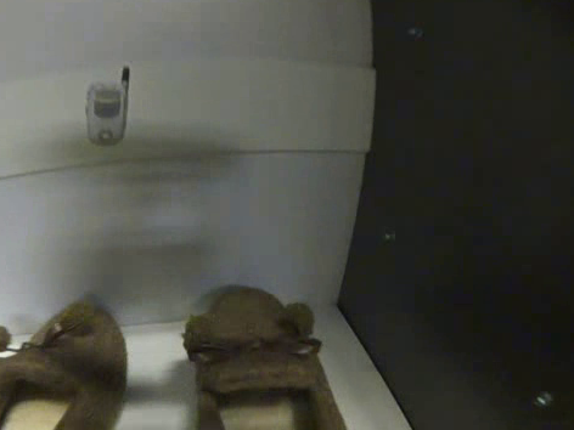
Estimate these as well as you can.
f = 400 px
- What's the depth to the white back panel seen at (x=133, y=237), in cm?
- Its depth is about 25.7 centimetres.
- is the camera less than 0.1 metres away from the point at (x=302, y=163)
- no
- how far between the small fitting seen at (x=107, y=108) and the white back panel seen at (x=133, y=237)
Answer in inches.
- Just about 4.0 inches.
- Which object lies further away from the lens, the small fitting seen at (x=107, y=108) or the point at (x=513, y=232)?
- The more distant is the small fitting seen at (x=107, y=108).
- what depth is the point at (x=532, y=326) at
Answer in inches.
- 5.8 inches, roughly.
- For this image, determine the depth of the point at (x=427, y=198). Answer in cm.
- 22.3 centimetres from the camera.
